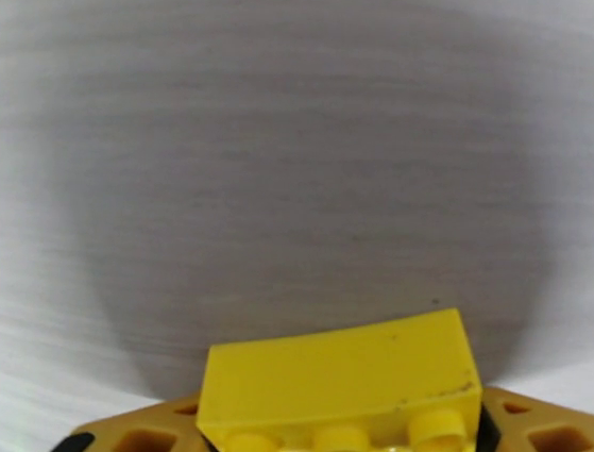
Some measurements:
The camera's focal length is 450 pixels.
closer to viewer point (86, 307) vs the pale wood-grain table at (324, 99) ... pale wood-grain table at (324, 99)
closer to viewer point (479, 118) vs point (199, 375) ... point (479, 118)
camera-to-small yellow studded plastic brick at (341, 381) distance (inches) ... 3
3D distance between point (479, 118) and the small yellow studded plastic brick at (341, 381) (inches) ... 2
point (120, 442) depth (inches) ... 3
point (566, 409) to the pale wood-grain table at (324, 99) dist (inches) ... 3
